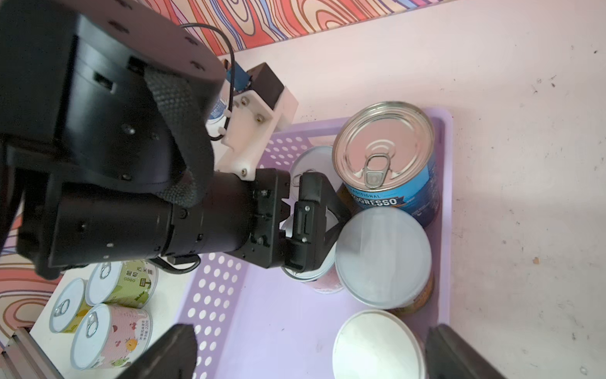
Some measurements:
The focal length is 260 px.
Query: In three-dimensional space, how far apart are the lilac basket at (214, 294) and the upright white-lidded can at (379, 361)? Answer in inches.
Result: About 8 inches.
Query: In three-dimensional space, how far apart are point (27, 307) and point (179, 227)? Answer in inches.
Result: About 27 inches.
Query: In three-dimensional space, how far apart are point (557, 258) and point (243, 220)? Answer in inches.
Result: About 11 inches.
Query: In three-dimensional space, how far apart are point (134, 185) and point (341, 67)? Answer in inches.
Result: About 17 inches.
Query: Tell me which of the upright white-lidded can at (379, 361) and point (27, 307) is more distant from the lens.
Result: Point (27, 307).
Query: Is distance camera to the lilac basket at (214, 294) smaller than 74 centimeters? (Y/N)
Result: Y.
